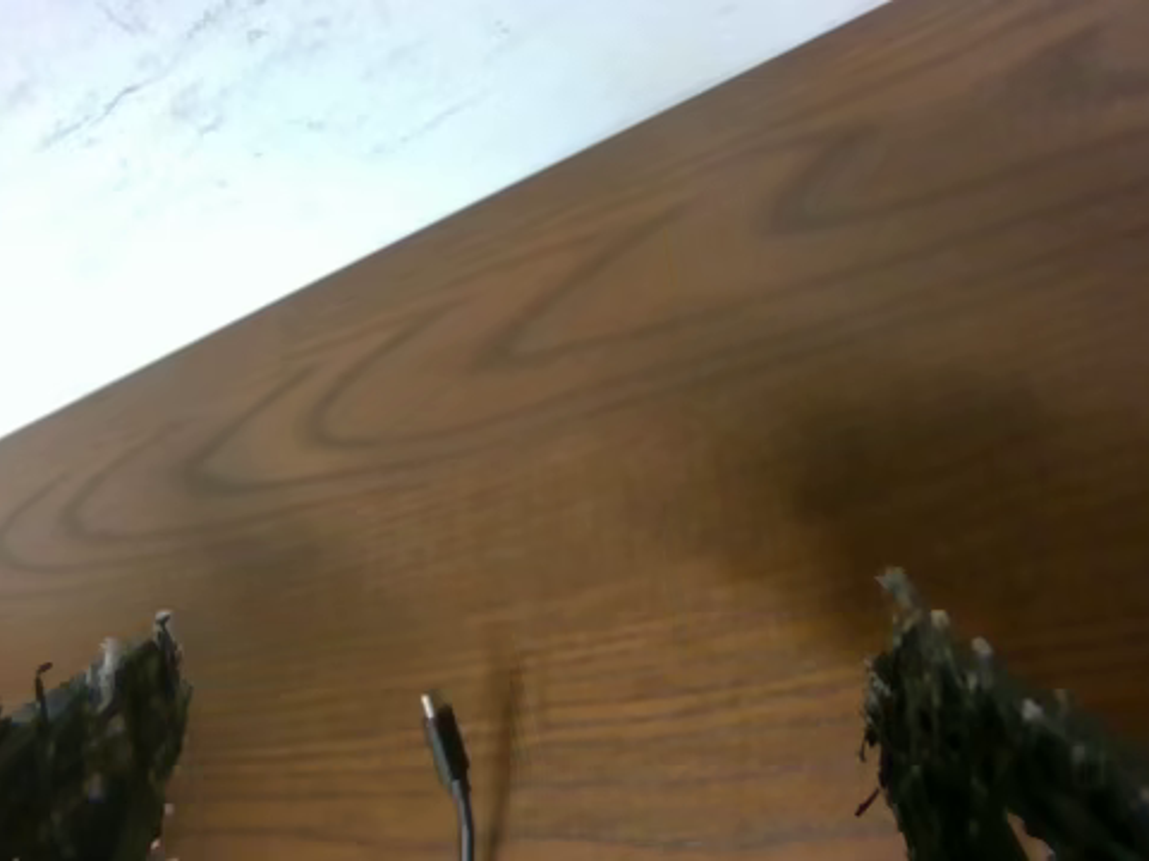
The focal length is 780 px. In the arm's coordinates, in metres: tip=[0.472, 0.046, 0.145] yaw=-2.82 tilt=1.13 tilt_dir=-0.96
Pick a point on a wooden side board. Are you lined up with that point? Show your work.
Wooden side board: pixel (848, 336)
Where the gripper would land, going straight down: (808, 852)
Gap right in the image ≈ 0.048 m
Gap up in the image ≈ 0.153 m
Image right, in the arm's axes = (cos(yaw), sin(yaw)) = (cos(-2.82), sin(-2.82)) = (-0.949, -0.316)
Image up, in the arm's axes = (-sin(yaw), cos(yaw)) = (0.316, -0.949)
Move = gap right · image right + gap up · image up = 0.048 · (-0.949, -0.316) + 0.153 · (0.316, -0.949) = (0.003, -0.160) m
New position = tip + move = (0.472, 0.046) + (0.003, -0.160) = (0.475, -0.114) m
Length of the move = √(0.003² + (-0.160)²) = 0.160 m
Lined up (within 0.02 m)? 0.160 ≥ 0.02, so no
